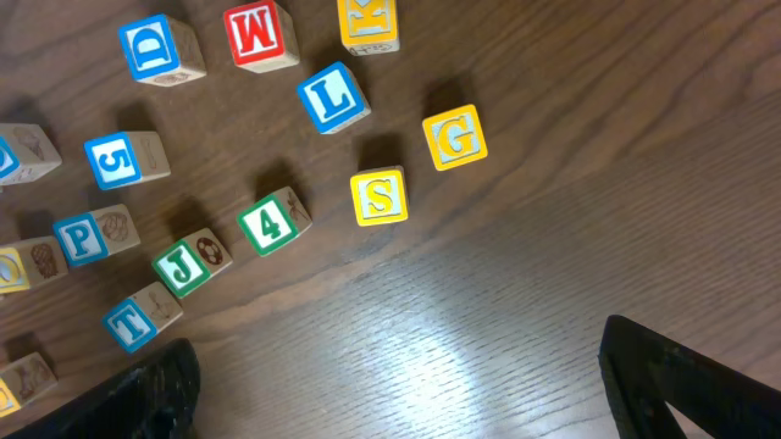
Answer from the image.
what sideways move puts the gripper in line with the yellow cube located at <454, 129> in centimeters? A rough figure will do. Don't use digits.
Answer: Four centimetres to the right
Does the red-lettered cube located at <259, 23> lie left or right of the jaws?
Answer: Left
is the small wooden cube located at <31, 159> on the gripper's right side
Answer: No
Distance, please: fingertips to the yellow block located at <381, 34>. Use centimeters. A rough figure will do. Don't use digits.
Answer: Eighteen centimetres
